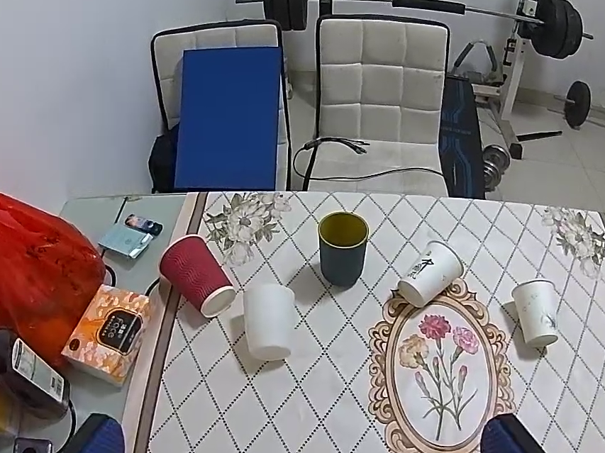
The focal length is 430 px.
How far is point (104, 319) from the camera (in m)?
0.59
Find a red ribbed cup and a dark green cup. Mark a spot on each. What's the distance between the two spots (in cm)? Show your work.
Red ribbed cup: pixel (196, 276), depth ≈ 61.9 cm
Dark green cup: pixel (342, 246), depth ≈ 65.3 cm
Difference across the image ≈ 22.2 cm
Depth difference = 65.3 − 61.9 = 3.4 cm
Distance = √(difference across the image² + depth difference²) = √(22.2² + 3.4²) = 22.5 cm
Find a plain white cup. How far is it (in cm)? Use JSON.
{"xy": [267, 320], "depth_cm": 59.1}
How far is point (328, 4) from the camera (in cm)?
175.0
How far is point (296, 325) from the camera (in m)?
0.64
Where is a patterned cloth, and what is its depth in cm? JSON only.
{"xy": [318, 444], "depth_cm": 53.2}
